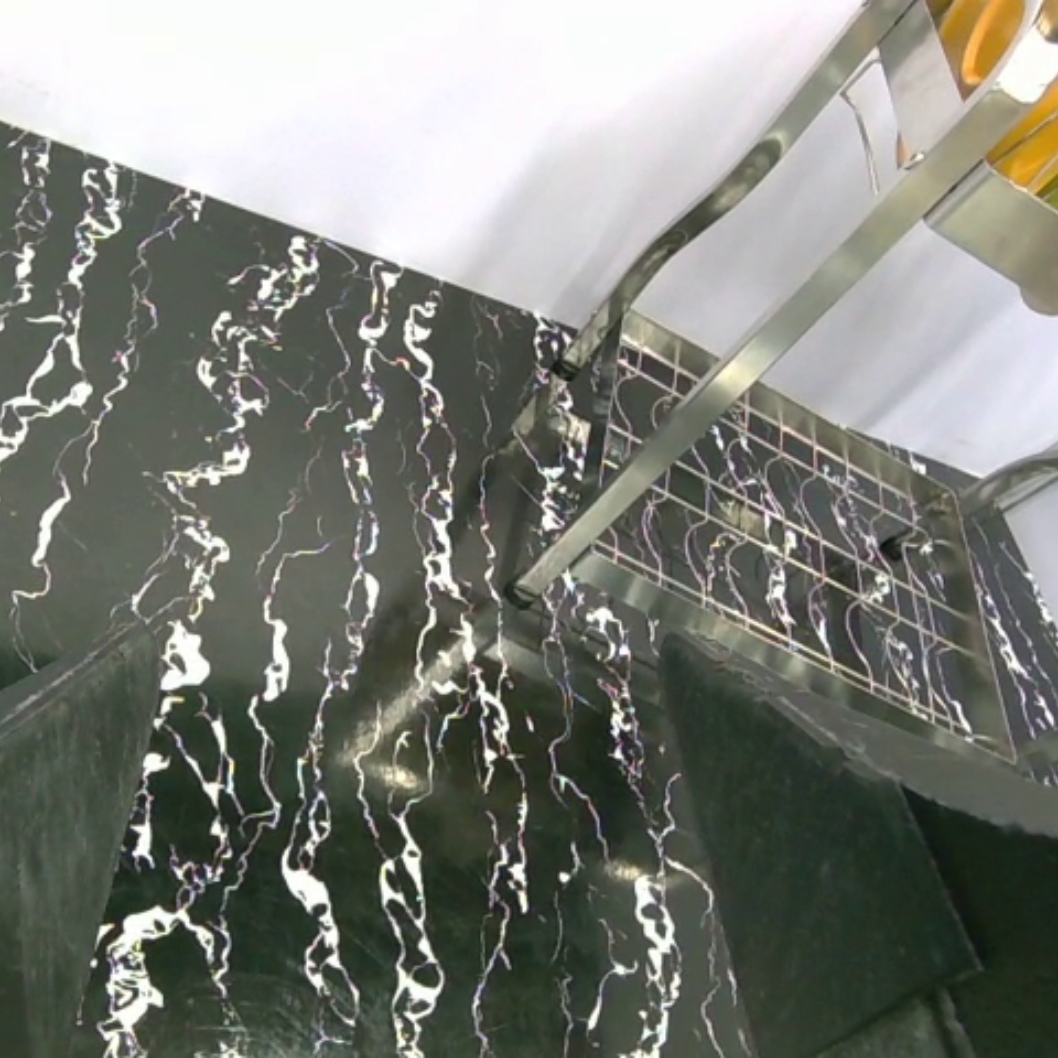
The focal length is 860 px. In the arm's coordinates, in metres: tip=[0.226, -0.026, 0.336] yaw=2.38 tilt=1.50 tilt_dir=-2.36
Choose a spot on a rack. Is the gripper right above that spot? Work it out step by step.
Rack: at (944, 188)
Where the gripper would land: (139, 959)
Gap right in the picture ≈ 0.220 m
Gap up in the picture ≈ 0.250 m
Picture right, in the arm's axes = (cos(yaw), sin(yaw)) = (cos(2.38), sin(2.38)) = (-0.724, 0.690)
Picture up, in the arm's axes = (-sin(yaw), cos(yaw)) = (-0.690, -0.724)
Move = gap right × picture right + gap up × picture up = 0.220 × (-0.724, 0.690) + 0.250 × (-0.690, -0.724) = (-0.332, -0.029) m
Goal = tip + move = (0.226, -0.026) + (-0.332, -0.029) = (-0.106, -0.055) m
Distance to move = √((-0.332)² + (-0.029)²) = 0.333 m
Lined up (within 0.02 m)? 0.333 ≥ 0.02, so no
